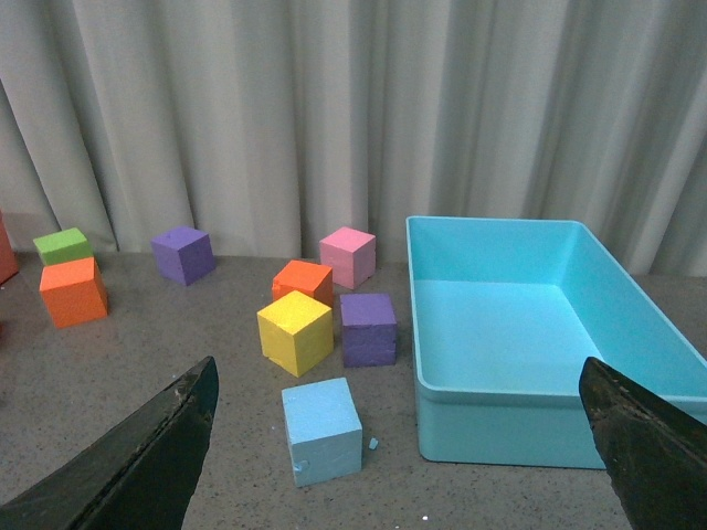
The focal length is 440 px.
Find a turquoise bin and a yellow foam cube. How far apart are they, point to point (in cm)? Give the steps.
Turquoise bin: pixel (519, 298), depth ≈ 61.1 cm
Yellow foam cube: pixel (295, 326), depth ≈ 45.9 cm
Offset in the image plane ≈ 29.2 cm
Depth offset = 61.1 - 45.9 = 15.2 cm
Distance = √(offset in the image plane² + depth offset²) = √(29.2² + 15.2²) = 32.9 cm
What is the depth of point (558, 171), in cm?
67.8
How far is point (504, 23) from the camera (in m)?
0.574
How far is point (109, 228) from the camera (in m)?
0.724
